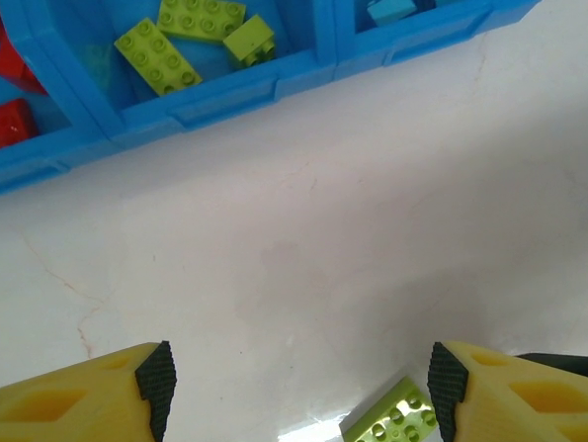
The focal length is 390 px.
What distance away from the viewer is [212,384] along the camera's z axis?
28.0 cm

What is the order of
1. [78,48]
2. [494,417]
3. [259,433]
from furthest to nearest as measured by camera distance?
[259,433], [78,48], [494,417]

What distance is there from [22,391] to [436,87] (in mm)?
318

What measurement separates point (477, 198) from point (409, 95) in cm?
9.6

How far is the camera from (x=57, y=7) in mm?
197

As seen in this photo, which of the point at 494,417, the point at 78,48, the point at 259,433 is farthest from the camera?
the point at 259,433

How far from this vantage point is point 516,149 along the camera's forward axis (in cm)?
30.4

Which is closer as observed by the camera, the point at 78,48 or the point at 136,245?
the point at 78,48

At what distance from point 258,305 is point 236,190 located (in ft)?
0.284

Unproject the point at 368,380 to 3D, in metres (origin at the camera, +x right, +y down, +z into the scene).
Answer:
(0.054, 0.116, 0.284)

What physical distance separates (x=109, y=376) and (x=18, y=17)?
0.194 metres

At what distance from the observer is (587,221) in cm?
30.1

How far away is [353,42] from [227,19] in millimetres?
108

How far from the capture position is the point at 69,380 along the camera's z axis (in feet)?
0.238

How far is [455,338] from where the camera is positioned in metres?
0.289

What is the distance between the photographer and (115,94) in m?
0.241

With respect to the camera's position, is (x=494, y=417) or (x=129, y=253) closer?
(x=494, y=417)

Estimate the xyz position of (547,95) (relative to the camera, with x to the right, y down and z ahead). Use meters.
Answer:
(0.205, -0.101, 0.309)

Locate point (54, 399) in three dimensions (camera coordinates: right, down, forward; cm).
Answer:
(-4.4, 3.3, 7.2)

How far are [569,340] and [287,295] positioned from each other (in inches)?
8.56

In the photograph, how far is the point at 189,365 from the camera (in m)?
0.280

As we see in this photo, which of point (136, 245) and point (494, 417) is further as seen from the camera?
point (136, 245)

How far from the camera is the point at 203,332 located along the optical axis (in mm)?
283
